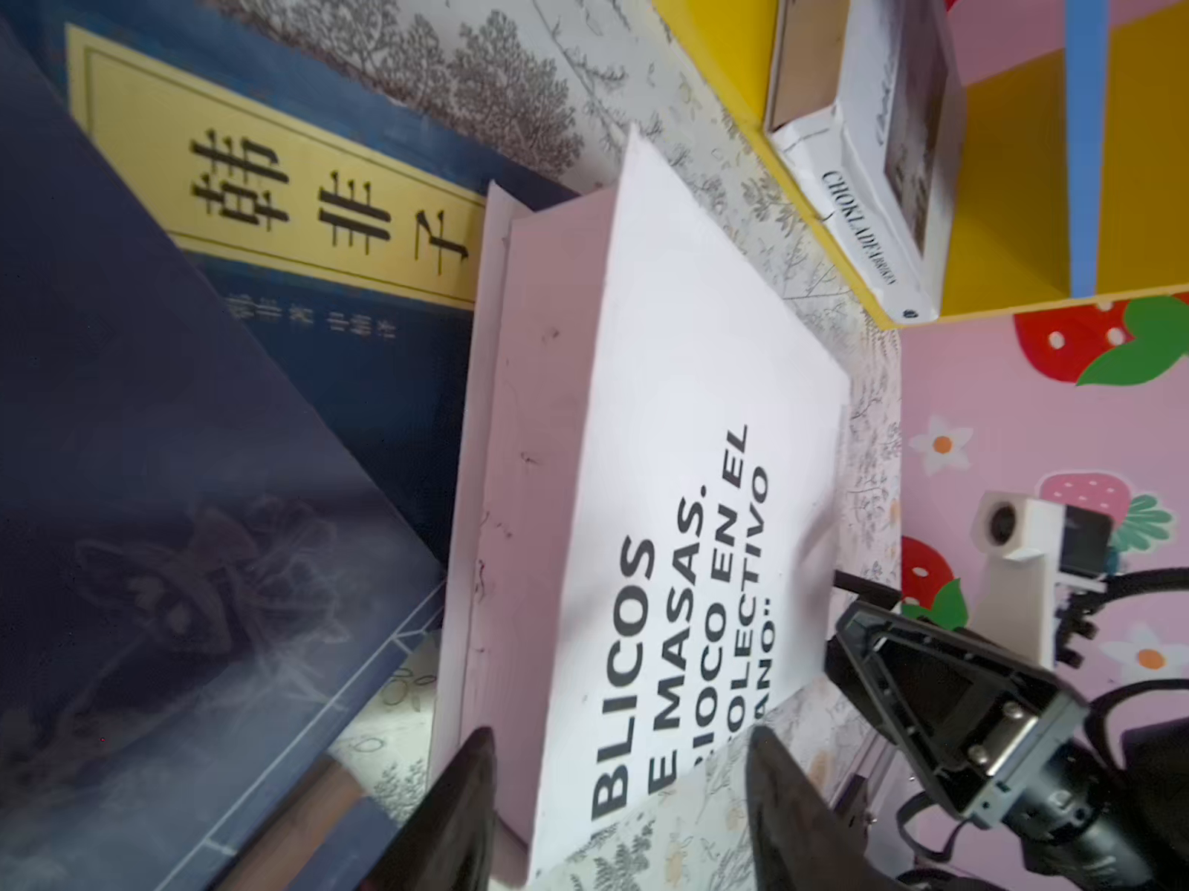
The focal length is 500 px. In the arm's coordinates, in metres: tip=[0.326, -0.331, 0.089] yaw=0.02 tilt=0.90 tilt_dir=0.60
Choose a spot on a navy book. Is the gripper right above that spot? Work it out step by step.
Navy book: at (319, 209)
Spot straight below the gripper: (504, 693)
Error right in the image ≈ -0.030 m
Error up in the image ≈ 0.107 m
Image right, in the arm's axes = (cos(yaw), sin(yaw)) = (cos(0.02), sin(0.02)) = (1.000, 0.020)
Image up, in the arm's axes = (-sin(yaw), cos(yaw)) = (-0.020, 1.000)
Move = error right * image right + error up * image up = -0.030 * (1.000, 0.020) + 0.107 * (-0.020, 1.000) = (-0.032, 0.106) m
Goal = tip + move = (0.326, -0.331) + (-0.032, 0.106) = (0.294, -0.225) m
Length of the move = sqrt((-0.032)^2 + 0.106^2) = 0.111 m
Lined up (within 0.02 m)? 0.111 >= 0.02, so no
